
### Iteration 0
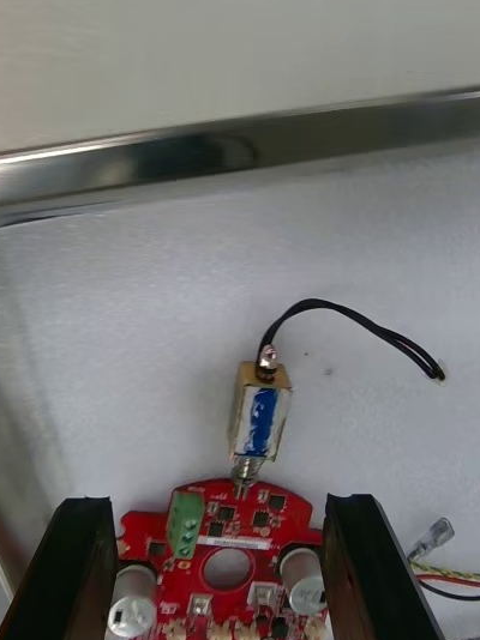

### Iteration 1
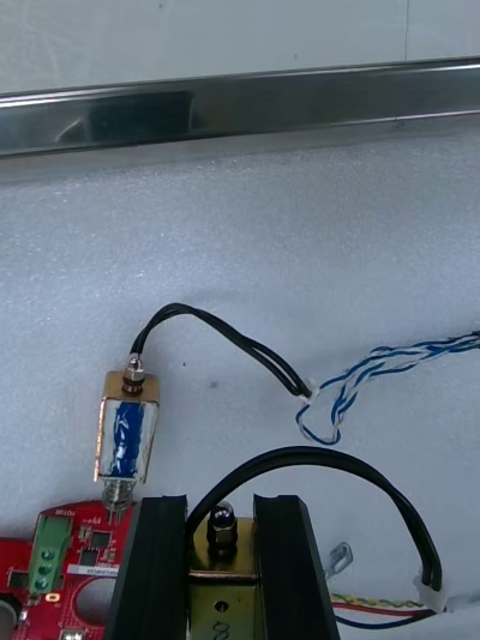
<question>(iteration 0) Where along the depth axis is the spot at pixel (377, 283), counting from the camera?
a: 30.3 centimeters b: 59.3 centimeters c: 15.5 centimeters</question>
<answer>c</answer>
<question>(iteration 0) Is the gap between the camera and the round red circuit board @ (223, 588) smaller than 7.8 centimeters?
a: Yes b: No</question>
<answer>b</answer>

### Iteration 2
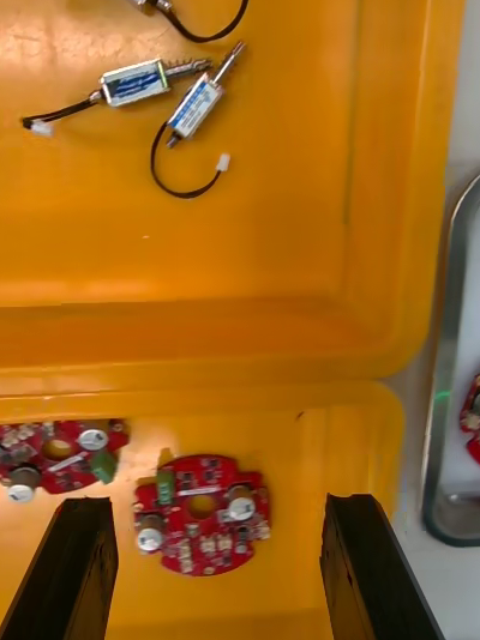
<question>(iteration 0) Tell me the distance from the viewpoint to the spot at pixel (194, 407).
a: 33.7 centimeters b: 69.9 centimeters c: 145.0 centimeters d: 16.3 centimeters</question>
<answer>d</answer>
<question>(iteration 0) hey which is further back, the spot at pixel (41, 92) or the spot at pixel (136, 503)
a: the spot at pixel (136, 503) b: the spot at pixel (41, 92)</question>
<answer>a</answer>
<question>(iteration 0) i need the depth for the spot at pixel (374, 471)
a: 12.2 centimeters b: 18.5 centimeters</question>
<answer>b</answer>
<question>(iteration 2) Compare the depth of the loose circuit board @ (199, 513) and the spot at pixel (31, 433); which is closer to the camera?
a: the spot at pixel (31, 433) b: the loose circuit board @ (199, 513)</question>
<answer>a</answer>
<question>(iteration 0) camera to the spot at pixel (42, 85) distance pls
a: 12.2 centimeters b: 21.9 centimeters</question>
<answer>a</answer>
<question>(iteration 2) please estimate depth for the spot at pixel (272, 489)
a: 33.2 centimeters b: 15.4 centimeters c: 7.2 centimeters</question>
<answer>a</answer>
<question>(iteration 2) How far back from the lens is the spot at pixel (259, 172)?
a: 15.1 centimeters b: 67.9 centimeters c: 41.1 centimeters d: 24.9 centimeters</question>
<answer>d</answer>
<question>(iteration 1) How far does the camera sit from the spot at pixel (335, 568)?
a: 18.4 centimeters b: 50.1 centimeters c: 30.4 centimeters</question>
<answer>a</answer>
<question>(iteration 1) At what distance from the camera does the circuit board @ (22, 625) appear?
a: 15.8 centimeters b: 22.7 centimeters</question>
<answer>a</answer>
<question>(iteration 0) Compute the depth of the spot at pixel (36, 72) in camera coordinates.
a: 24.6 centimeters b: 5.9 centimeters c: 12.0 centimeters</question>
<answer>c</answer>
